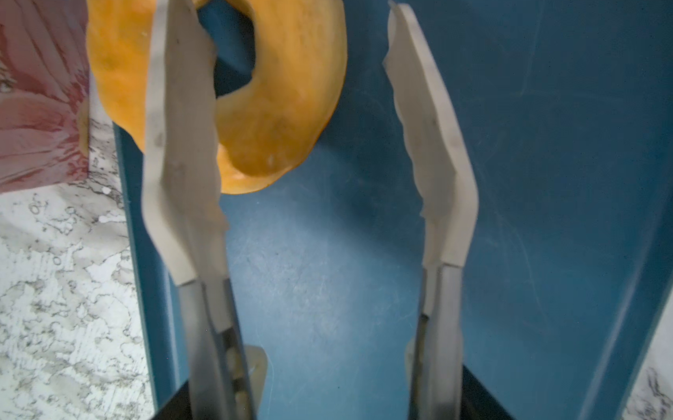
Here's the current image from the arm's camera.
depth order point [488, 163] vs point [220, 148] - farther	point [488, 163]
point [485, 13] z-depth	109 millimeters
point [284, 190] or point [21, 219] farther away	point [21, 219]
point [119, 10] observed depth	95 millimeters
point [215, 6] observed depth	109 millimeters
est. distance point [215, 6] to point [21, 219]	166 millimeters
